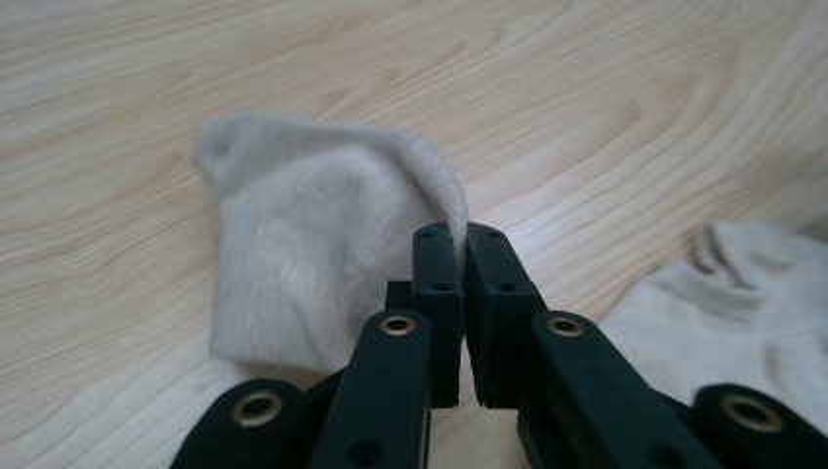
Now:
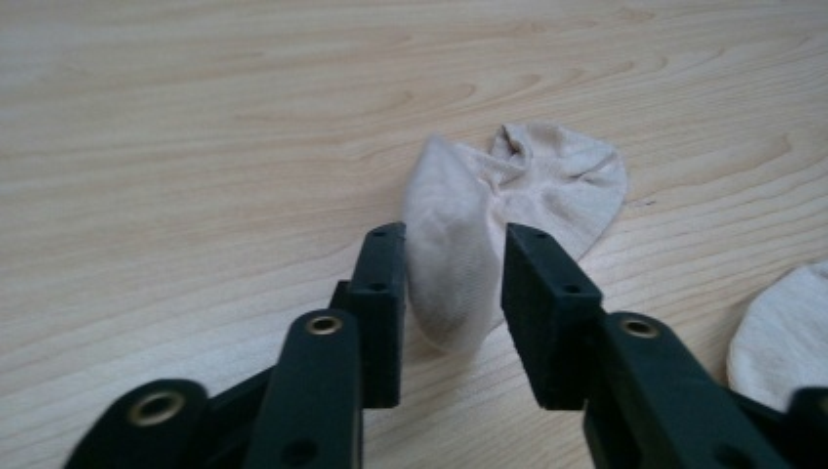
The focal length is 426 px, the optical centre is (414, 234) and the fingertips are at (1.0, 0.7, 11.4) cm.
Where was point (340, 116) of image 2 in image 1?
[83, 210]
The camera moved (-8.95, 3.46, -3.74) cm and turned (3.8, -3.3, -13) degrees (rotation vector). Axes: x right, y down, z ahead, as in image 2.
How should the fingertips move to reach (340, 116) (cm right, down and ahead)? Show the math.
In image 1: (83, 210)
Lens distortion: small
Without the rotation = (83, 210) rotated by (-3.8, 3.3, 13) degrees = (133, 171)
Disparity in x = 133 − 340 = -207 px
Pixels from centre = 133 − 414 = -281 px
Depth = (focal length × move right − pixels from centre × move ahead) ÷ disparity = (426 × (-8.95) − (-281) × (-3.74)) ÷ (-207) = (-3812.7 − 1050.94) ÷ (-207) = -4863.64 ÷ (-207) = 23.5 cm
Right of the camera = (x − centre x) × depth ÷ focal length = (340 − 414) × 23.5 ÷ 426 = -4.1 cm
Down from the camera = (y − centre y) × depth ÷ focal length = (116 − 234) × 23.5 ÷ 426 = -6.5 cm
From the fingertips = (right, down, depth) − fingertips = (-4.1, -6.5, 23.5) − (1.0, 0.7, 11.4) = (-5.1, -7.2, 12.1) cm
Between the fingers? no
